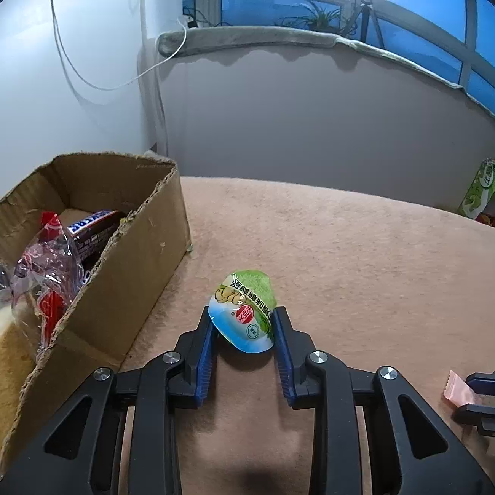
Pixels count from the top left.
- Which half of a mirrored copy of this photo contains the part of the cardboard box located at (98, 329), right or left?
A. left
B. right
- B.
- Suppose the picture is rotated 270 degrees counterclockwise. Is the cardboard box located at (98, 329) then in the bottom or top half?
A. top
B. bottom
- A.
